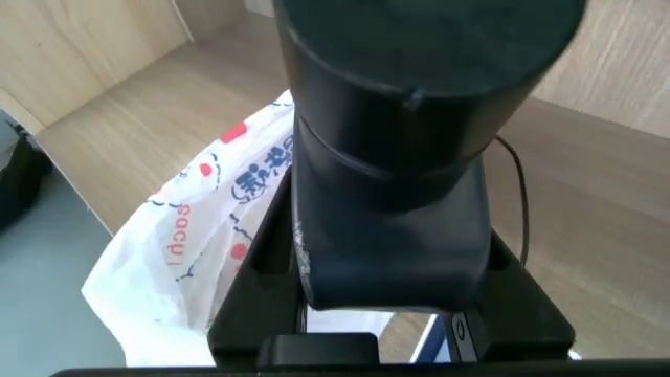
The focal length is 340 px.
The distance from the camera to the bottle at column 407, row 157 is 4.8 cm.
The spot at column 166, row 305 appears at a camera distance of 29.1 cm.
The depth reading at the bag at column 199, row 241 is 32.9 cm.
